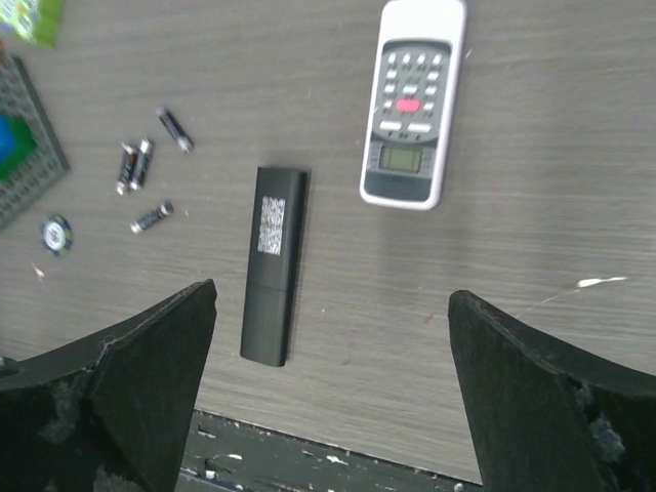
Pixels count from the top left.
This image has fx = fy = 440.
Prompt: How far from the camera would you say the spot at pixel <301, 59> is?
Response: 12.8in.

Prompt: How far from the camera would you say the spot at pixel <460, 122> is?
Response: 11.3in.

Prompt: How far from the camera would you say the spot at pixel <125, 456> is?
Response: 3.5in.

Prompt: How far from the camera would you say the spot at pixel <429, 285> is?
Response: 12.0in.

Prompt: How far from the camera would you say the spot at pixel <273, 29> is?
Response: 13.1in.

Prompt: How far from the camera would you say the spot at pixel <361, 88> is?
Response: 12.2in.

